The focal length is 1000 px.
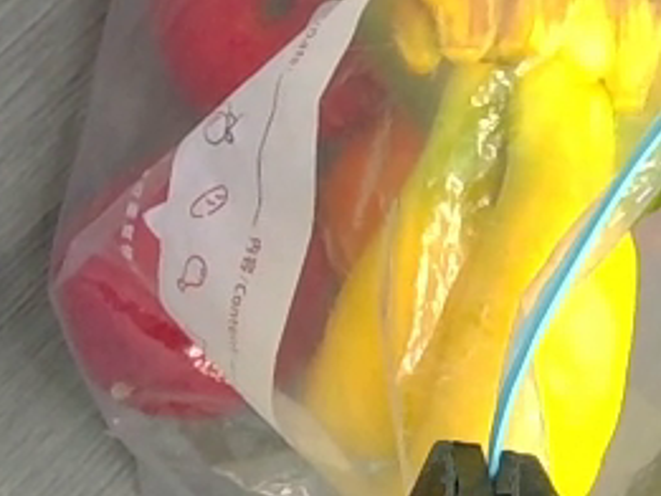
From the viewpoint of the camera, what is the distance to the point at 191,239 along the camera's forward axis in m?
0.22

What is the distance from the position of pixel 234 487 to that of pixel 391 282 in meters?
0.17

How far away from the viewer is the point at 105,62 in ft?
1.07

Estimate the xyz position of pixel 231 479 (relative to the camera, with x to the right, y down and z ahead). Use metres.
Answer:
(-0.031, 0.075, 0.327)

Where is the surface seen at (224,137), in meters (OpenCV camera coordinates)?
(-0.021, -0.023, 0.218)

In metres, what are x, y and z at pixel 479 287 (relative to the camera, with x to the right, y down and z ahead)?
(0.027, 0.007, 0.178)

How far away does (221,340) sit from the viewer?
214 millimetres

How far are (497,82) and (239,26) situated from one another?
3.68 inches

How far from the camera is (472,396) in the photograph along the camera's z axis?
6.82 inches

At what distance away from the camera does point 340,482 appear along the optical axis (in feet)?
0.65

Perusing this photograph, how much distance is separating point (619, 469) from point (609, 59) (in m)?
0.26

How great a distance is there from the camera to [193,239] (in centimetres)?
22.3

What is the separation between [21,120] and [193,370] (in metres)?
0.11

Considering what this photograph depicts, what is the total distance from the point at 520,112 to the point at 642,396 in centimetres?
26.0

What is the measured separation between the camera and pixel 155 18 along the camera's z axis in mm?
301

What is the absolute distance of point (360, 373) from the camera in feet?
0.62

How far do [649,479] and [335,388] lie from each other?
262 millimetres

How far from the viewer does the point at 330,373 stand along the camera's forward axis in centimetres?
19.6
